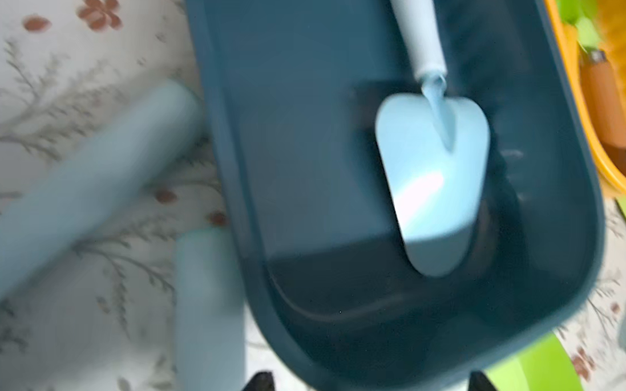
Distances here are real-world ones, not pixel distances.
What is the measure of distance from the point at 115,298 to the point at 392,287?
11.8 centimetres

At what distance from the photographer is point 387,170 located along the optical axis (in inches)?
7.28

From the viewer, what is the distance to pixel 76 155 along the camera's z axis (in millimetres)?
146

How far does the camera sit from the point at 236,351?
145 millimetres

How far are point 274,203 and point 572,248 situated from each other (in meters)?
0.139

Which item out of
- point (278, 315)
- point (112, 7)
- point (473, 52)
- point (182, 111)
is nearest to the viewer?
point (278, 315)

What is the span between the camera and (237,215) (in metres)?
0.113

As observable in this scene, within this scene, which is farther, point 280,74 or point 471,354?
point 280,74

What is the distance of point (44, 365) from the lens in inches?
5.99

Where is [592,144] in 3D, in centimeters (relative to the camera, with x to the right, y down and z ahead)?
(13.6, -2.3, 16.8)

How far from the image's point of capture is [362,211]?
194 mm

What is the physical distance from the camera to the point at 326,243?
0.186 metres

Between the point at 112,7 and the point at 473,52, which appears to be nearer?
the point at 112,7

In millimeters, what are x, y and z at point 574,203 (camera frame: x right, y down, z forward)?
(124, 4, 166)

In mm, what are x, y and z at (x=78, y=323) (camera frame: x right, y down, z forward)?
(-84, 43, 157)

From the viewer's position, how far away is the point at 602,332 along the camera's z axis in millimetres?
232

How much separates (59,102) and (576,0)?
0.989 feet

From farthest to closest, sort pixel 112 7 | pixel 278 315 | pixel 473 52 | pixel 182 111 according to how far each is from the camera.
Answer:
1. pixel 473 52
2. pixel 112 7
3. pixel 182 111
4. pixel 278 315

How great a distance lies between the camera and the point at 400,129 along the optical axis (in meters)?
0.181

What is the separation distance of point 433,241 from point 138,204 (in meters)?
0.136

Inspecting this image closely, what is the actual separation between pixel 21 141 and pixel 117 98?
0.035 metres

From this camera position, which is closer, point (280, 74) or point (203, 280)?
point (203, 280)

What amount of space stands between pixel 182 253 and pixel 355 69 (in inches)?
4.88
